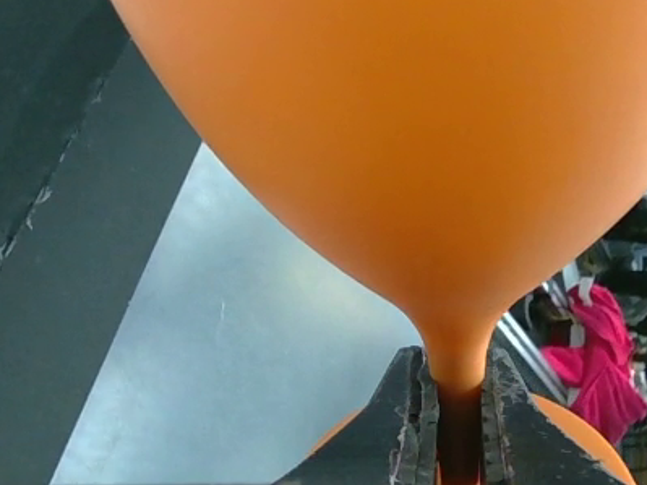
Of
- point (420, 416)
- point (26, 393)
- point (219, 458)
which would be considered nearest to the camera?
point (420, 416)

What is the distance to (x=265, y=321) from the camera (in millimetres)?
484

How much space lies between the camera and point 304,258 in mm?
530

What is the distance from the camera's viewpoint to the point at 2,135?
364 mm

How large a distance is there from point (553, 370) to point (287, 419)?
52.1 centimetres

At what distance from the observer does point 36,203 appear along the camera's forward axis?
0.369m

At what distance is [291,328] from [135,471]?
0.153 m

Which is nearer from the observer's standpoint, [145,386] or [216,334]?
[145,386]

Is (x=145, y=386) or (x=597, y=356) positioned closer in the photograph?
(x=145, y=386)

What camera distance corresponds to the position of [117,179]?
0.410m

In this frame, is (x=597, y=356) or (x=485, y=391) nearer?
(x=485, y=391)

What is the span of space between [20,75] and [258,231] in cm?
17.2

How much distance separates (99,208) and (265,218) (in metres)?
0.132

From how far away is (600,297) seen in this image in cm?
98.9

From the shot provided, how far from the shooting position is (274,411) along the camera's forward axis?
0.473 m

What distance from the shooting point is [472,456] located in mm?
84

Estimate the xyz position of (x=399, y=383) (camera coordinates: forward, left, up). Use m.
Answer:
(0.115, -0.013, -0.023)

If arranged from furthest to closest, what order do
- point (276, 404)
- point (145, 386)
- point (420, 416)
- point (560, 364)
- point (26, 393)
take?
1. point (560, 364)
2. point (276, 404)
3. point (145, 386)
4. point (26, 393)
5. point (420, 416)

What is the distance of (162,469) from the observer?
1.297 feet

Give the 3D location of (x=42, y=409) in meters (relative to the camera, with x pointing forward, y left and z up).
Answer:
(0.351, 0.126, -0.077)

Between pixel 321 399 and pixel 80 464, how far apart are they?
19.2 centimetres

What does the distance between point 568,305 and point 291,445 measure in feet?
2.015

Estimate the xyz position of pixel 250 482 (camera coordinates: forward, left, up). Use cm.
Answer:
(45.3, 4.4, -15.1)
